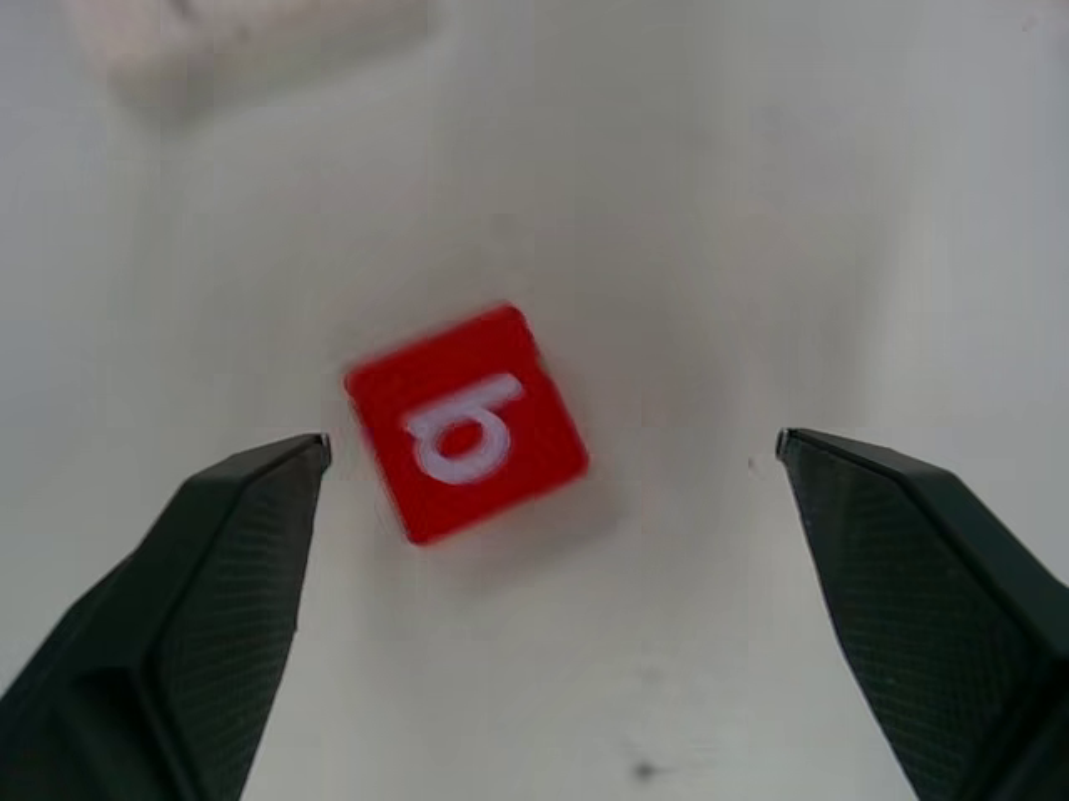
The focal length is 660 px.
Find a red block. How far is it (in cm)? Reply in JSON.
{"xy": [461, 413], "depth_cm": 11.9}
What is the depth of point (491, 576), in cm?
12.8
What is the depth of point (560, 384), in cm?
13.7
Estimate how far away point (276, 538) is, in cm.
8.2
